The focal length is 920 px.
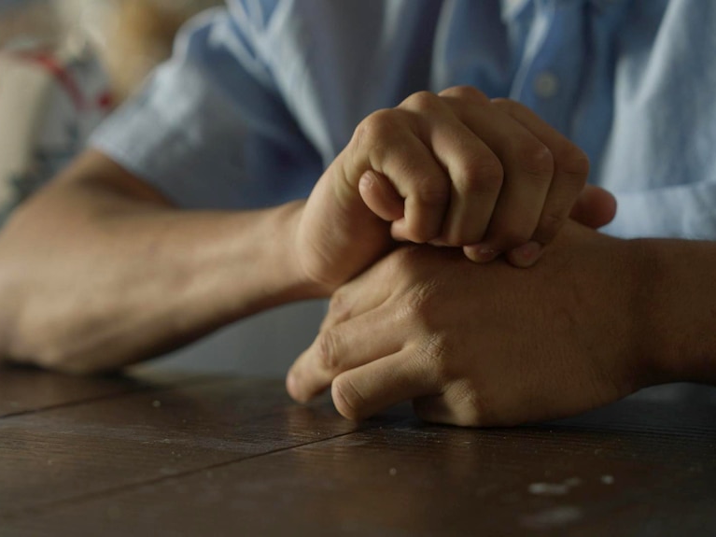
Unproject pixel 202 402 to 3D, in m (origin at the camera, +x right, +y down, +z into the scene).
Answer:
(-0.09, 0.08, 0.56)

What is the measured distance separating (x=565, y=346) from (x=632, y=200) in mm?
238

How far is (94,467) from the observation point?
0.36m

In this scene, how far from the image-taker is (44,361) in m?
0.76

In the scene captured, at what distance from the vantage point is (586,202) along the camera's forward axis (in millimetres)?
517

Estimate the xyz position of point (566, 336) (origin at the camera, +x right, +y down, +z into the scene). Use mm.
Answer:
(104, 34, 461)

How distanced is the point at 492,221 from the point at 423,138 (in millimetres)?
54

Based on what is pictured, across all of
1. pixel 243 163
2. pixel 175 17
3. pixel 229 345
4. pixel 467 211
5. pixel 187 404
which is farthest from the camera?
pixel 175 17

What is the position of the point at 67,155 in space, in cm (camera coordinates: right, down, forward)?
(-38, -15, 121)

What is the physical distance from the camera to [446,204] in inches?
17.6

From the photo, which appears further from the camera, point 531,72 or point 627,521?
point 531,72

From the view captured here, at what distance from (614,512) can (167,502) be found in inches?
5.7

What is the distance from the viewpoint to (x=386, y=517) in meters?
0.28

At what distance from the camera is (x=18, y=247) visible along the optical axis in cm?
81

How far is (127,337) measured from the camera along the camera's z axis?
2.30 ft

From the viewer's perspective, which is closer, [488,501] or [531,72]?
[488,501]

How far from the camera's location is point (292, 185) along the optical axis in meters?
0.91

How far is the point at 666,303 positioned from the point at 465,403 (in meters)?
0.11

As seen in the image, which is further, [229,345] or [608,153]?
[229,345]

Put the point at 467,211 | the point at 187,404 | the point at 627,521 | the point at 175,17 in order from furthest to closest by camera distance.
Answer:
the point at 175,17
the point at 187,404
the point at 467,211
the point at 627,521

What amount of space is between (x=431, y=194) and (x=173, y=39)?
1.46 metres

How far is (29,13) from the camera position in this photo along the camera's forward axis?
2114mm

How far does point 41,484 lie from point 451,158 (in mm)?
230
